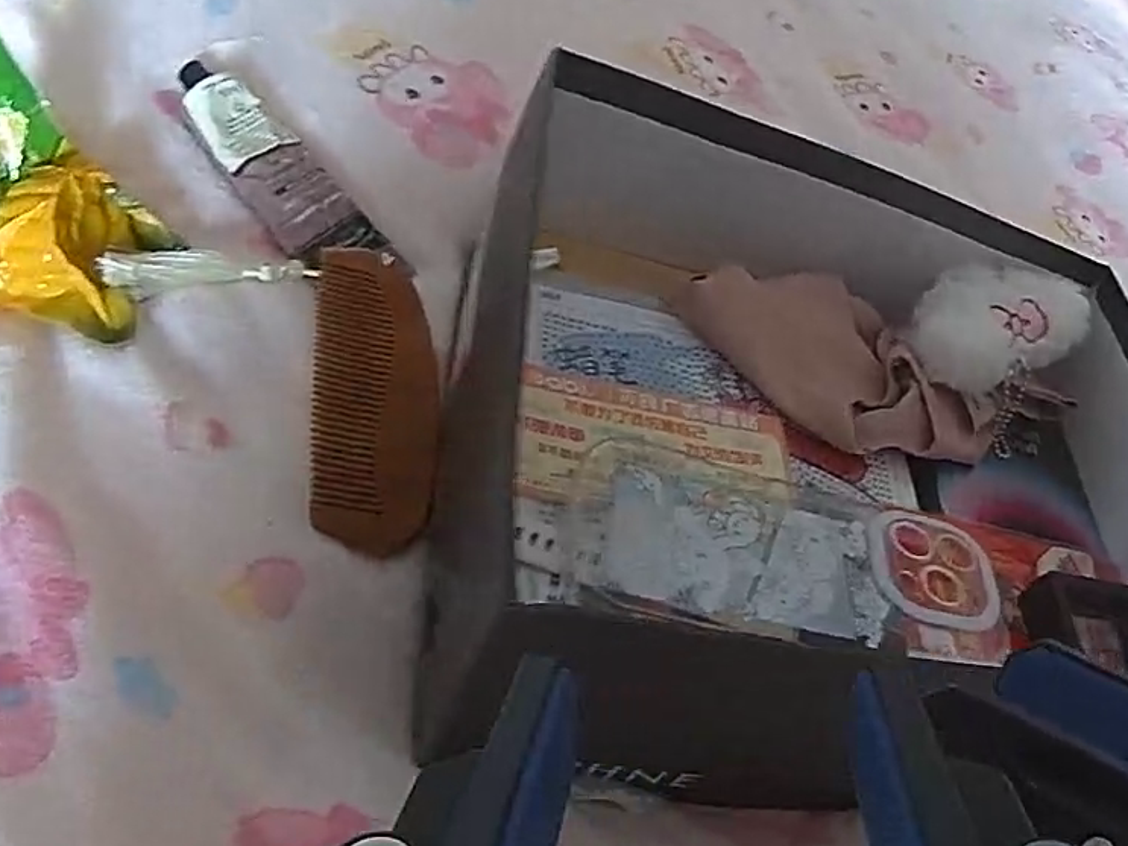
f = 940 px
Question: How far should the jaws open to grab the white plush at [992, 325], in cm? Reply in plain English.
Answer: Around 5.4 centimetres, I'd say.

Question: What's the range from the camera to the white plush at [992, 325], in cm? Reply in plain English.
Answer: Somewhere near 38.5 centimetres.

Question: Say the depth of the black box at [620, 160]. Measure in cm. Reply in plain English.
Answer: 36.5 centimetres, roughly.

